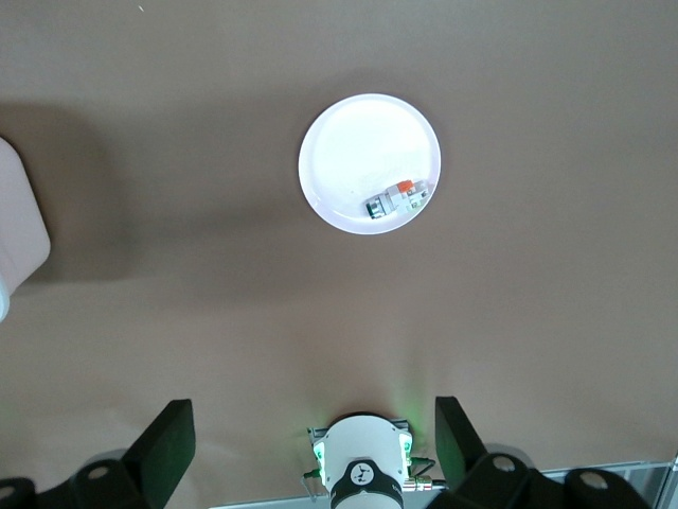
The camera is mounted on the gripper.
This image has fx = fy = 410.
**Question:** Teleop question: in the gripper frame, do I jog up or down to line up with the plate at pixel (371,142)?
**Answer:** up

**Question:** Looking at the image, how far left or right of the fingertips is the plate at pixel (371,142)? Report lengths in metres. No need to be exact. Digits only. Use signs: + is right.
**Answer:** +0.05

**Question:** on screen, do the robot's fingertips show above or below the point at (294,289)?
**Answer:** below

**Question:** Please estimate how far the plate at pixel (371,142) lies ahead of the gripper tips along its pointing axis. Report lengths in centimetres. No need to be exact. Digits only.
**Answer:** 39

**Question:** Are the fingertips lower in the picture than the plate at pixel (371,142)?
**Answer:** yes

